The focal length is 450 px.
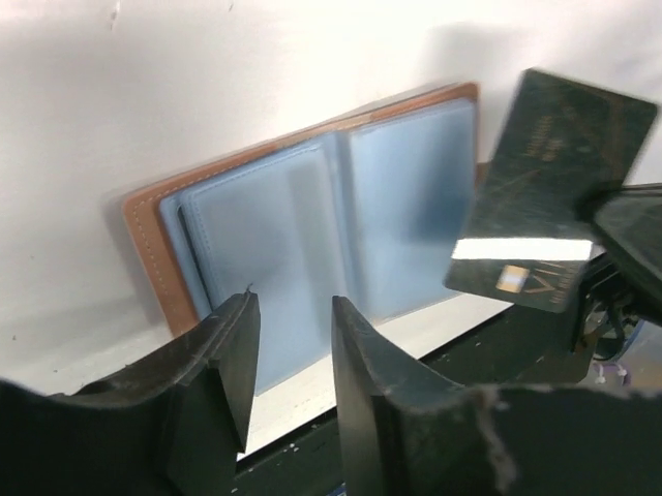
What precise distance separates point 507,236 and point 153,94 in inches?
5.31

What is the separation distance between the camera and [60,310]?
14.1 centimetres

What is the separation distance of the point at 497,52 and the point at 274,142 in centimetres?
12.2

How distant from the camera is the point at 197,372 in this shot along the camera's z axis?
0.080 meters

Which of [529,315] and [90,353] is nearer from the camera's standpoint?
[90,353]

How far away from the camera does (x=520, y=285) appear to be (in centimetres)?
18.1

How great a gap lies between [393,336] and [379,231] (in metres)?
0.074

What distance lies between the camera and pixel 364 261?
202mm

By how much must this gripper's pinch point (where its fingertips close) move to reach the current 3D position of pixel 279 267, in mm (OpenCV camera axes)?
(-8, -11, 30)

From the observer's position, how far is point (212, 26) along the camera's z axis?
0.138m

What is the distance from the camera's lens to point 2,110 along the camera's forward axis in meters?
0.114

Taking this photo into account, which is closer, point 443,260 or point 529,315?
point 443,260

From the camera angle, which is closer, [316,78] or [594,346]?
[316,78]

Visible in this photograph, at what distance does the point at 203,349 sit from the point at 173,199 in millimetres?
72

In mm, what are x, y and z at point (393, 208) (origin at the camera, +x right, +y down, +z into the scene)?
(27, -17, 198)

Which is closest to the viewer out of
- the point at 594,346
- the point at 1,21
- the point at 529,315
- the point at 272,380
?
the point at 1,21

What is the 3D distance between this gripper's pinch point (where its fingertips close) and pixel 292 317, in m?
0.044

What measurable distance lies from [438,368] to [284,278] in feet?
0.491

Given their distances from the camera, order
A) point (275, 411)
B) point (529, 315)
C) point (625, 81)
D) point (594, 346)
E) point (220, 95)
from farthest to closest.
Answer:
point (594, 346) → point (529, 315) → point (625, 81) → point (275, 411) → point (220, 95)

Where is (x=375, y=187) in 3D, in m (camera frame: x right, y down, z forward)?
(0.018, -0.025, 0.189)

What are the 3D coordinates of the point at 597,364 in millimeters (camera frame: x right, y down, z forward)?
(255, 112, 439)

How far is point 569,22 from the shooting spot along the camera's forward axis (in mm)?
236

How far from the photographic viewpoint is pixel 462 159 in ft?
0.696

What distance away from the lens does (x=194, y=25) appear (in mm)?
135

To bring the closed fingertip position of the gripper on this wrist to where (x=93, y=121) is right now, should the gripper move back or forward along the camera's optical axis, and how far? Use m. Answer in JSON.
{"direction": "back", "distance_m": 0.021}

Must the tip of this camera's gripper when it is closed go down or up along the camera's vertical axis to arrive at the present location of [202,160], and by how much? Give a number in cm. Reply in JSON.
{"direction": "up", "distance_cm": 4.8}

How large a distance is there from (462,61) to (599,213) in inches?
3.51
